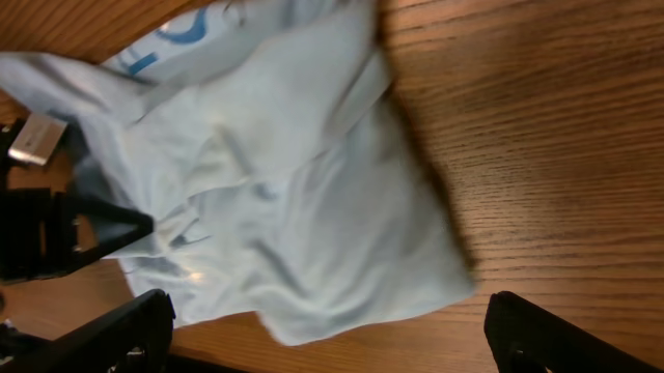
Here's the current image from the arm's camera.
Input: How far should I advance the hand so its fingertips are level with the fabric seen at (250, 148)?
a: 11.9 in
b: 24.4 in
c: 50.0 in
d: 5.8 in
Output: d
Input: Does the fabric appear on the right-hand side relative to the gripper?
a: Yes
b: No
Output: b
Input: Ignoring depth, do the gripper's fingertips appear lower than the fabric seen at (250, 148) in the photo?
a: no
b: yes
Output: b
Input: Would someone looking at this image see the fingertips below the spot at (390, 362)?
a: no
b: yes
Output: a
